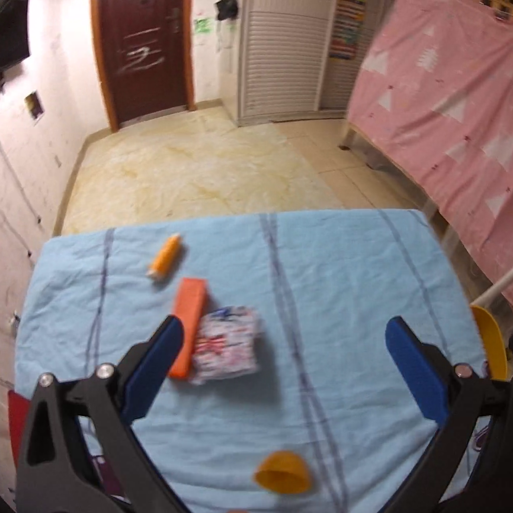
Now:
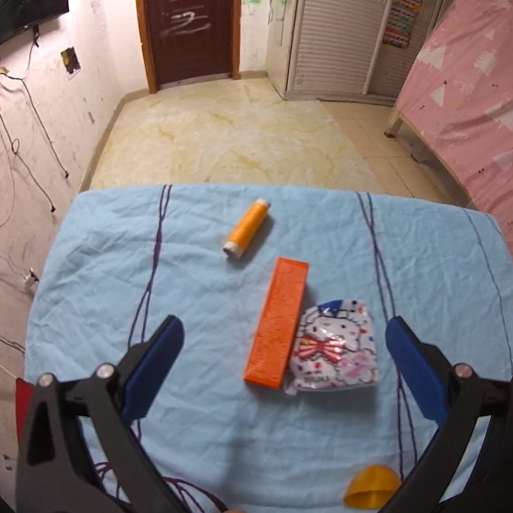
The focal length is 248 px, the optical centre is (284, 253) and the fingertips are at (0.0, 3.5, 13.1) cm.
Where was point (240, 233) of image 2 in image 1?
[158, 262]
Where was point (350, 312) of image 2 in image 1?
[238, 315]
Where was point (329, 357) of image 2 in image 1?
[215, 351]
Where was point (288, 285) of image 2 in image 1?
[188, 299]
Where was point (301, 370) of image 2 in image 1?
[197, 363]
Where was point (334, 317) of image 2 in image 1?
[223, 320]
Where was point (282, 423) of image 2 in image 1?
[199, 411]
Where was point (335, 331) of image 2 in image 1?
[220, 331]
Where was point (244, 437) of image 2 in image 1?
[169, 422]
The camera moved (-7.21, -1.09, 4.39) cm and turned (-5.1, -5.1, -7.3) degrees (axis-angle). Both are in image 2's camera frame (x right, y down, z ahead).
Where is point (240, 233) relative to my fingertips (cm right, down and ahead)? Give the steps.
Same point in image 1: (158, 262)
Lens distortion: too large to triangulate
Estimated depth ≈ 20.0 cm
Right of the camera = (x - centre x) · depth / focal length = (240 - 284) · 20.0 / 248 = -3.5 cm
Down from the camera = (y - centre y) · depth / focal length = (233 - 253) · 20.0 / 248 = -1.6 cm
From the fingertips = (right, down, depth) - fingertips = (-3.5, -1.6, 20.0) - (0.0, 3.5, 13.1) = (-3.5, -5.1, 6.9) cm
Would closing now pinch that exact spot? no
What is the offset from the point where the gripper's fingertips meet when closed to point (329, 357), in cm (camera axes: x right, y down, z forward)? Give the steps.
Same point in image 1: (215, 351)
Lens distortion: too large to triangulate
Estimated depth ≈ 14.0 cm
Right of the camera ≈ 2.7 cm
Down from the camera ≈ 6.3 cm
From the fingertips = (right, down, depth) - fingertips = (2.7, 6.3, 14.0) - (0.0, 3.5, 13.1) = (2.7, 2.8, 0.9) cm
Would closing now pinch that exact spot? no
